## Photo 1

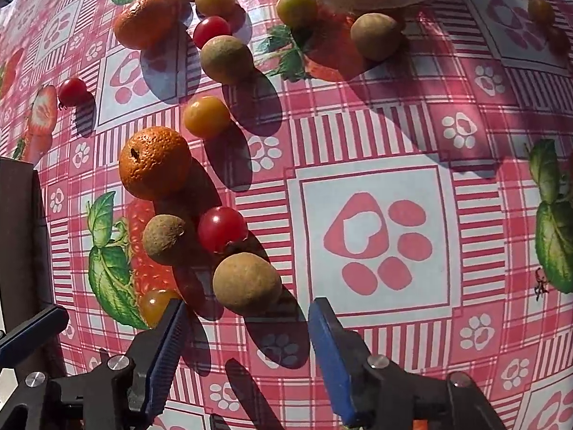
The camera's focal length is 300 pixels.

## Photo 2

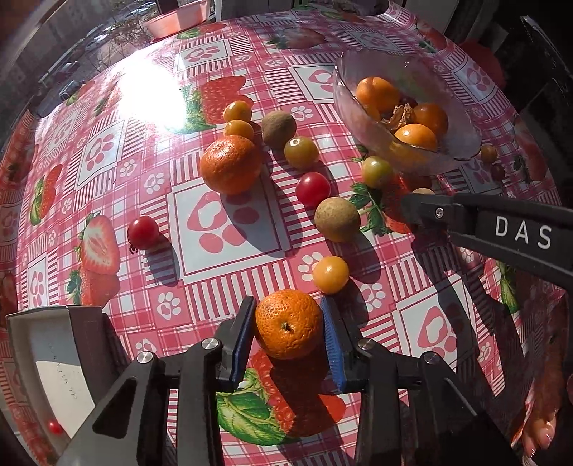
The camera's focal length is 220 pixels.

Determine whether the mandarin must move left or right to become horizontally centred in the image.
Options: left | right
left
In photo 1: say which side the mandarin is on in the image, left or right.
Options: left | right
left
